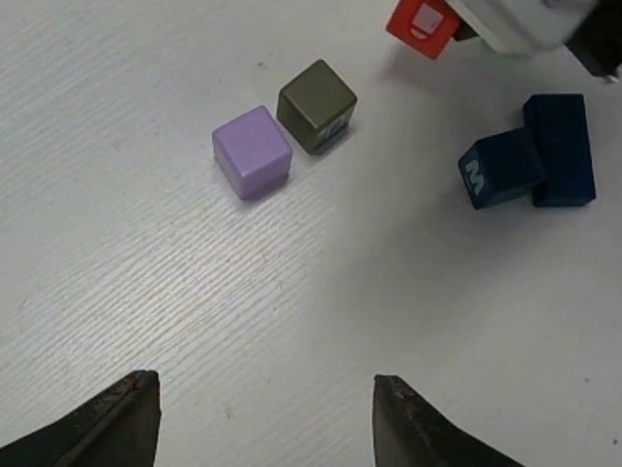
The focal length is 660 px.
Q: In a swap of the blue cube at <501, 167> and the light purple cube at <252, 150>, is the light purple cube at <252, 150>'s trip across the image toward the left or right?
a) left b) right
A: b
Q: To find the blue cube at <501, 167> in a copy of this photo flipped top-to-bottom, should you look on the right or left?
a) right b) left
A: a
